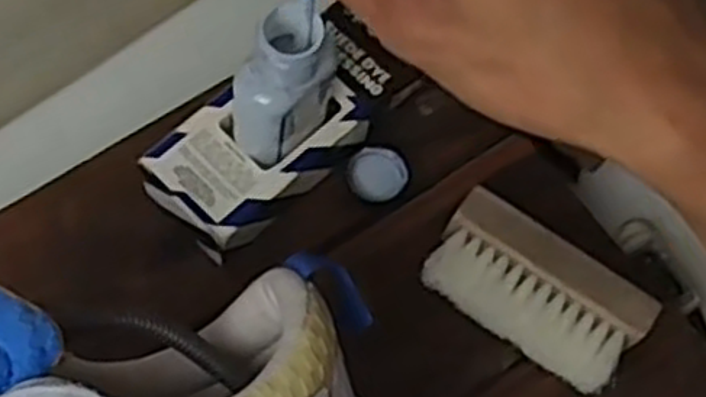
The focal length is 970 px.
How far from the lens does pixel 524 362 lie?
44.2 cm

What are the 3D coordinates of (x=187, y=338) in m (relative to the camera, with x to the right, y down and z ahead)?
(-0.059, 0.050, 0.336)

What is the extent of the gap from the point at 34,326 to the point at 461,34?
146mm

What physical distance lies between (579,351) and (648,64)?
189 millimetres

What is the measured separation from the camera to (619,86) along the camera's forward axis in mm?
267

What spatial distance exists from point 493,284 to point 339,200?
8.3cm

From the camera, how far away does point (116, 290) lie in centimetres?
42.7

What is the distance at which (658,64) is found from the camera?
0.267 metres

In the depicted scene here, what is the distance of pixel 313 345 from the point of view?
0.325 meters

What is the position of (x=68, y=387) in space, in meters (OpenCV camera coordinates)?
(-0.084, 0.056, 0.277)

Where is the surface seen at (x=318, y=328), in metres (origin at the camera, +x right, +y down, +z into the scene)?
(-0.012, 0.045, 0.330)

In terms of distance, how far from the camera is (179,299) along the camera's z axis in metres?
0.430

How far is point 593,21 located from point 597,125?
1.12 inches

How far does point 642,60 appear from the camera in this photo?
10.45 inches

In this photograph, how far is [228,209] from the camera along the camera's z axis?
41.7 centimetres

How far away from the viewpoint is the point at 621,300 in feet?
1.401
